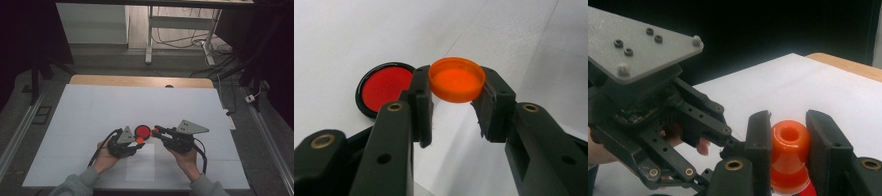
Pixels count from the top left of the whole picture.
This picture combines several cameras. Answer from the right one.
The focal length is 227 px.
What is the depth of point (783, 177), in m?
0.095
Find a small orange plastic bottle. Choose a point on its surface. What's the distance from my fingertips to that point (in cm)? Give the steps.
Where the fingertips would meet: at (786, 130), depth ≈ 11.2 cm
Small orange plastic bottle: at (788, 157), depth ≈ 9.1 cm
Forward = object depth − fingertip depth = 9.1 − 11.2 = -2.1 cm
Right of the fingertips ≈ -0.1 cm
Down from the fingertips ≈ 1.0 cm
Total distance = √(forward² + right² + down²) = √((-2.1)² + (-0.1)² + 1.0²) = 2.3 cm
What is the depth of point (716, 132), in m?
0.180
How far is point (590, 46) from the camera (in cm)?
11.1
